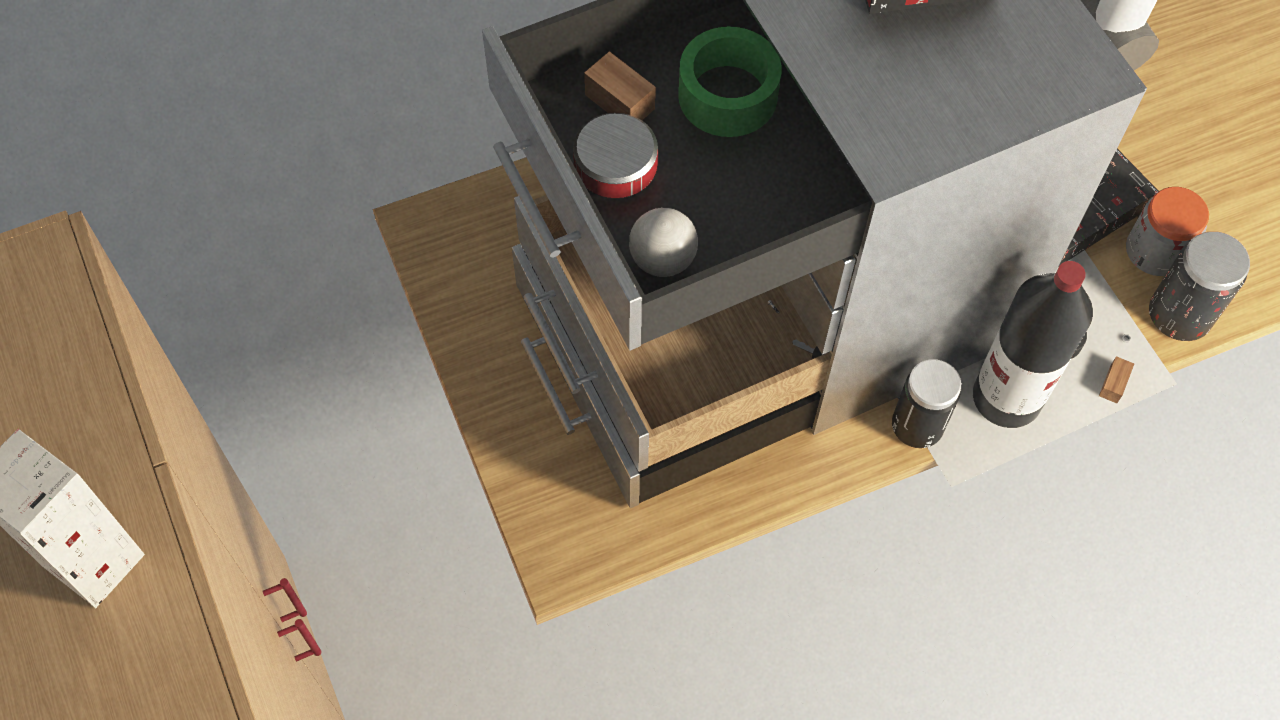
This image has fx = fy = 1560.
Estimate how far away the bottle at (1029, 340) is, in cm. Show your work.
Physical size ≈ 8.5 cm
Edge pixels: (1002, 324), (1068, 362)
Apparent size = √((1068 − 1002)² + (362 − 324)²) = 76 px
Depth = focal length × physical size ÷ apparent size = 1560 × 8.5 ÷ 76 = 174.5 cm
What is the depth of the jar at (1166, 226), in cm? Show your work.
Physical size ≈ 11.7 cm
Edge pixels: (1133, 263), (1196, 194)
Apparent size = √((1196 − 1133)² + (263 − 194)²) = 93 px
Depth = focal length × physical size ÷ apparent size = 1560 × 11.7 ÷ 93 = 196.3 cm
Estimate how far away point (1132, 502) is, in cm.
276.9
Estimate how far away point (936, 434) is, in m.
1.882
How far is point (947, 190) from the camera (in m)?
1.493
